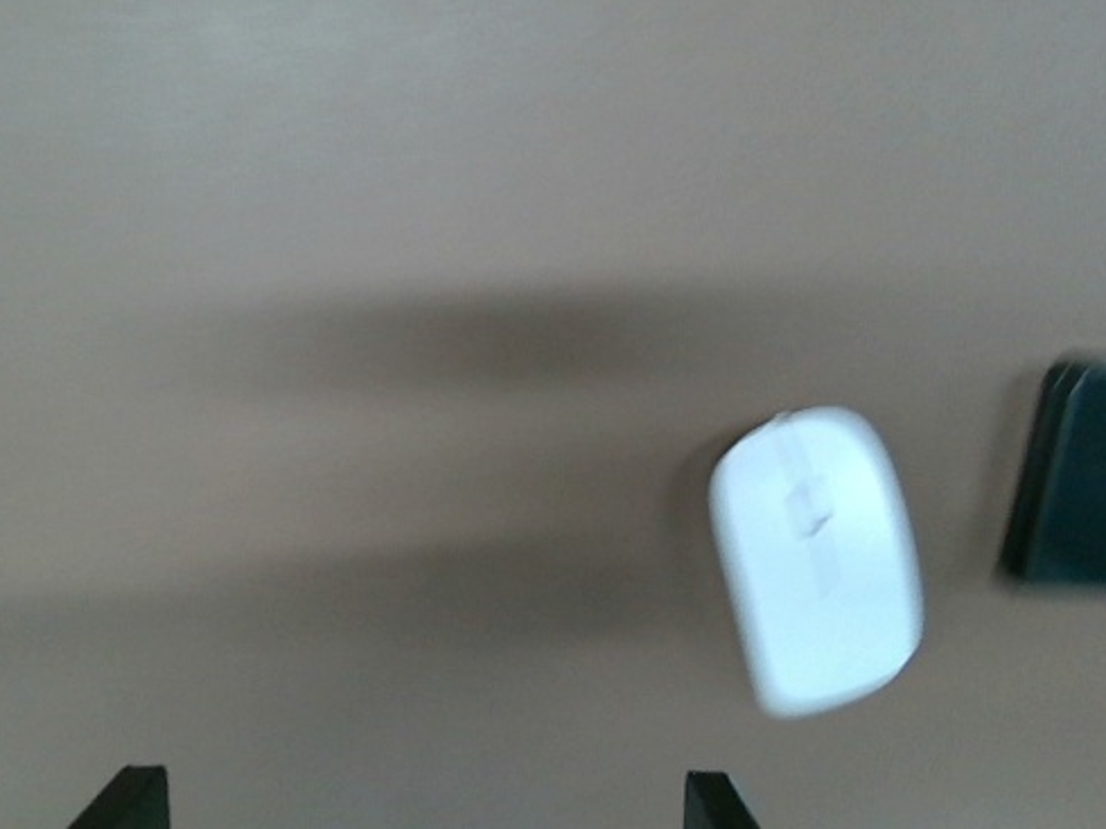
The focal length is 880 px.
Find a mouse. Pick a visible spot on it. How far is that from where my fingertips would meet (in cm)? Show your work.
Where the fingertips would meet: pixel (428, 790), depth ≈ 16.4 cm
Mouse: pixel (809, 511), depth ≈ 30.1 cm
Forward = object depth - fingertip depth = 30.1 - 16.4 = 13.7 cm
Right of the fingertips ≈ 12.3 cm
Down from the fingertips ≈ -4.4 cm
Total distance = √(forward² + right² + down²) = √(13.7² + 12.3² + (-4.4)²) = 18.9 cm
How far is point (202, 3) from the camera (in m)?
0.244
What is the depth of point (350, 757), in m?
0.327
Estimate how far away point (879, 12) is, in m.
0.259
